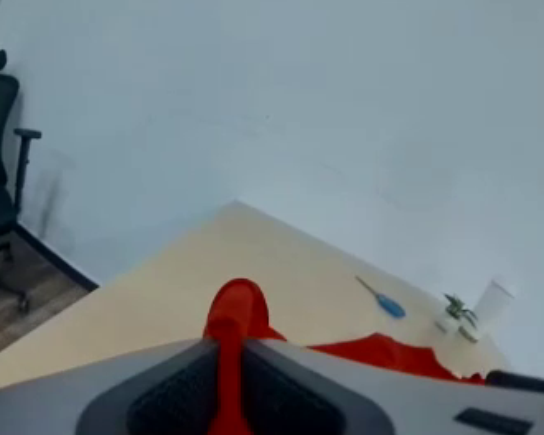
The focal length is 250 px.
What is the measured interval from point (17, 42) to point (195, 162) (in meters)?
1.270

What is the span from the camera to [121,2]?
0.664 m

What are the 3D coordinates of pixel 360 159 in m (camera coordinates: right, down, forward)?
(0.269, -0.175, 0.745)

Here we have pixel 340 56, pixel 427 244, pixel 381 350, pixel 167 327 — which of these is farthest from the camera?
pixel 427 244

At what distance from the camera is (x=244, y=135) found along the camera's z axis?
2.505 feet

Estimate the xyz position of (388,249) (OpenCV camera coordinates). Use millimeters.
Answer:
(381, 103, 800)

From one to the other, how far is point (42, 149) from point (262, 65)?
1.072 m

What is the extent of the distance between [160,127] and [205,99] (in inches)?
7.43

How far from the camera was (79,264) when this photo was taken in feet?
3.189

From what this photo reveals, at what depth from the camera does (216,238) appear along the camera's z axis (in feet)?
1.600

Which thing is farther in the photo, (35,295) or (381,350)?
(35,295)

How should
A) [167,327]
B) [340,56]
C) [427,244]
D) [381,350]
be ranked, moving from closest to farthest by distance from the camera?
[167,327]
[381,350]
[340,56]
[427,244]

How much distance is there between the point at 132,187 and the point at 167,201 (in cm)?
16.1

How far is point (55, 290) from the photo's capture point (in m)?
0.891

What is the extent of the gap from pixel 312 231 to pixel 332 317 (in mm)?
422

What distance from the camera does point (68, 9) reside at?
67.0cm

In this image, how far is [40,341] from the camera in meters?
0.140

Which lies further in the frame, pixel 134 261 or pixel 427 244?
pixel 134 261

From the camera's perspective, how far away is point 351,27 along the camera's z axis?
648 millimetres

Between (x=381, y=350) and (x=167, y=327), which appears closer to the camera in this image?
(x=167, y=327)

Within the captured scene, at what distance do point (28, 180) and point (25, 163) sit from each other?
422 mm

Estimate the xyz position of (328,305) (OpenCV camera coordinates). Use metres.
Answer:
(0.106, 0.159, 0.443)

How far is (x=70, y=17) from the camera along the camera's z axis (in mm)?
681
